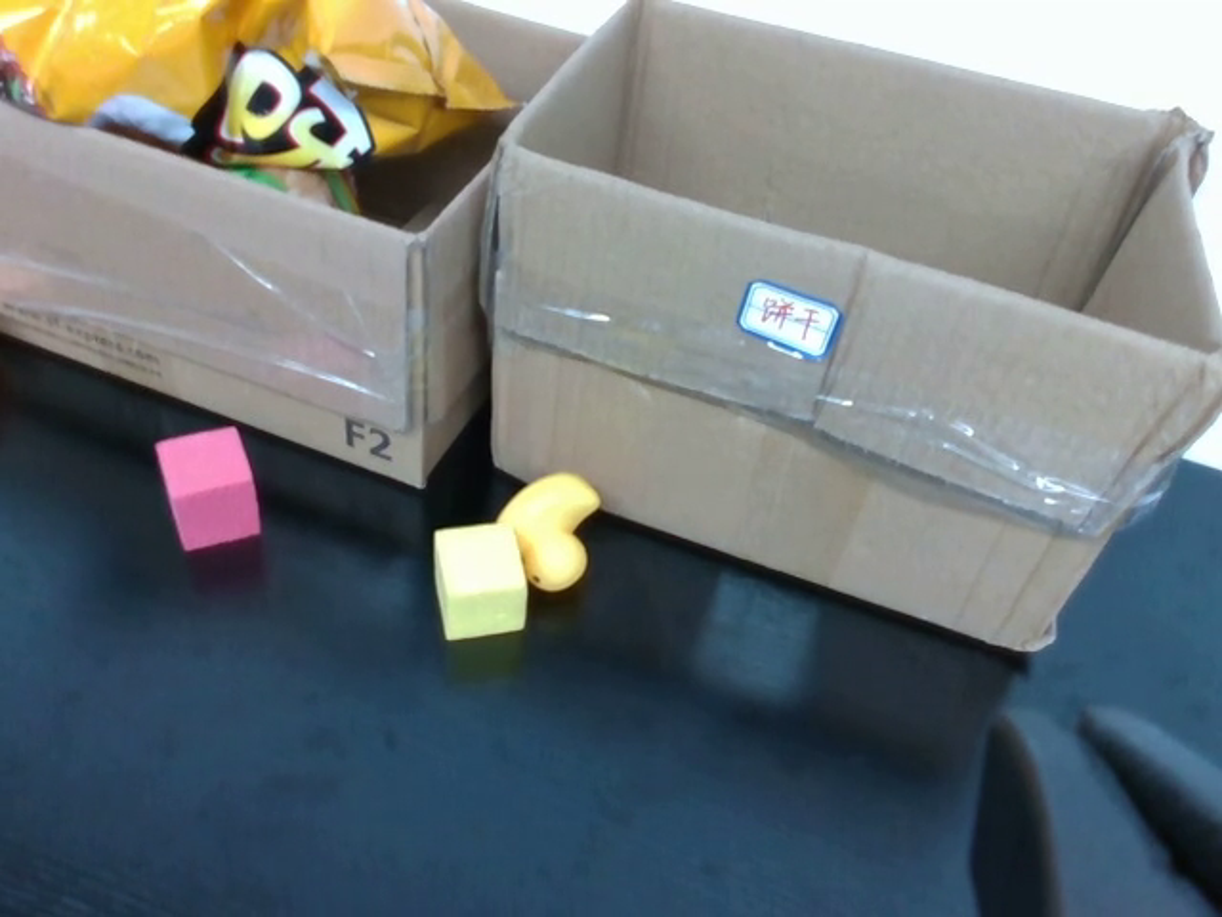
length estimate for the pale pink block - 2 inches
